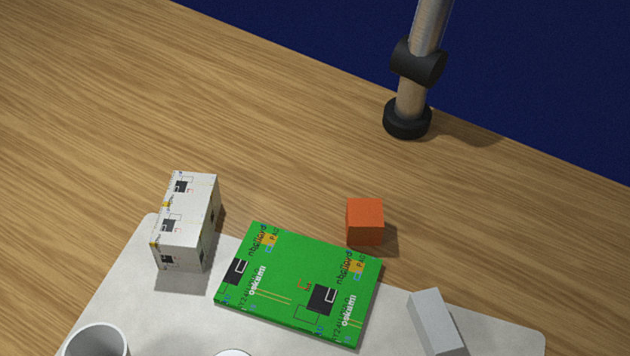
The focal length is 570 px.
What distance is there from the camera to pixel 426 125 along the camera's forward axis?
3.192 feet

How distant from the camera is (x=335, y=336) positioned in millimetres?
753

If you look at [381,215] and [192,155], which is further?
[192,155]

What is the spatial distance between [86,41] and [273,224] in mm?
584

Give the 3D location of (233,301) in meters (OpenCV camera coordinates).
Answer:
(-0.110, 0.168, 0.781)

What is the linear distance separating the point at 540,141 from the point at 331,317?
1373mm

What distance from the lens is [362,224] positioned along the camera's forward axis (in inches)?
32.17

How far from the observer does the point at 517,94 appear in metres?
2.04

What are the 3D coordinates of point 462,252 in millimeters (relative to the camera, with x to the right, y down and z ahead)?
(219, 110, 851)

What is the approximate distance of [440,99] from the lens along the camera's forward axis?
2010 mm

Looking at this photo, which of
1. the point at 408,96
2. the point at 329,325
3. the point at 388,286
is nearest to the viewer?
the point at 329,325

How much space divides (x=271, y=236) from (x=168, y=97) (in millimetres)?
365

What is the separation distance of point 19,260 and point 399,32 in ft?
5.74

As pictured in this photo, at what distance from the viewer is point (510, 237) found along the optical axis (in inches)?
34.26

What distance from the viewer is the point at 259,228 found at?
85.6cm

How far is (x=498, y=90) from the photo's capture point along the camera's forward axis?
204.9 centimetres

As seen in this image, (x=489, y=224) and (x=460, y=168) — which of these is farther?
(x=460, y=168)
